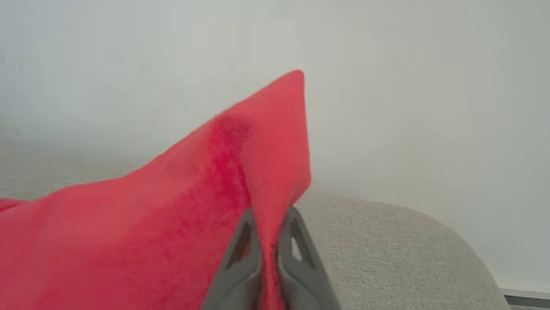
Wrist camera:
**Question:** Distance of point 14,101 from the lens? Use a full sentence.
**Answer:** The distance between the lens and point 14,101 is 15.0 inches.

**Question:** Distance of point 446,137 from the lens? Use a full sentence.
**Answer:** The distance between the lens and point 446,137 is 15.8 inches.

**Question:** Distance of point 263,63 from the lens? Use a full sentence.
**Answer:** The distance between the lens and point 263,63 is 14.2 inches.

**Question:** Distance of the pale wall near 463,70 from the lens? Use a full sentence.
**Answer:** The distance between the lens and the pale wall near 463,70 is 14.2 inches.

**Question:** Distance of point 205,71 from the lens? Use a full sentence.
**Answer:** The distance between the lens and point 205,71 is 14.3 inches.

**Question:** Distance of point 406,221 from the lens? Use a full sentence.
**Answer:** The distance between the lens and point 406,221 is 12.7 inches.

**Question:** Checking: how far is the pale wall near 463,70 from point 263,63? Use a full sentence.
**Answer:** The straight-line distance between the pale wall near 463,70 and point 263,63 is 8.1 inches.

